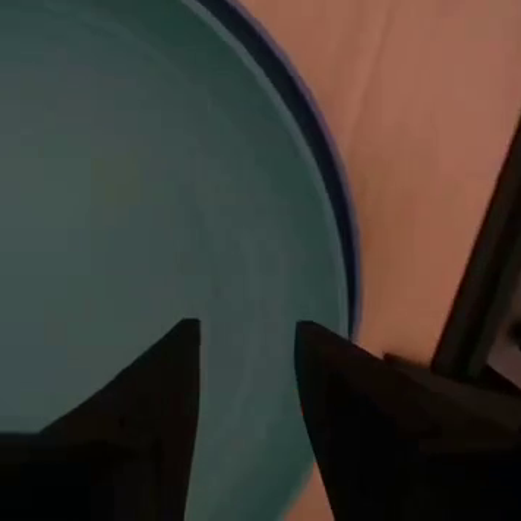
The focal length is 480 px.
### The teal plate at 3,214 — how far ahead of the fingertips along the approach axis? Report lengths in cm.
8.1 centimeters

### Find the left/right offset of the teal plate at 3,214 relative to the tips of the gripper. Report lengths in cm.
Left: 9.1 centimeters

